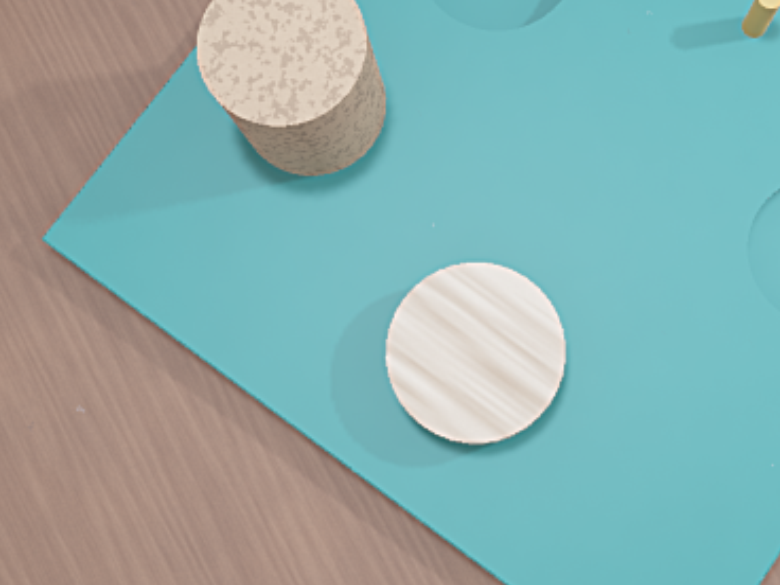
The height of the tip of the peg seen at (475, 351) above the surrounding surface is 14mm.
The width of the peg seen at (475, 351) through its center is 41mm.
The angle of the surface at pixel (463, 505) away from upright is 90 deg.
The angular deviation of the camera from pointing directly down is 9 deg.
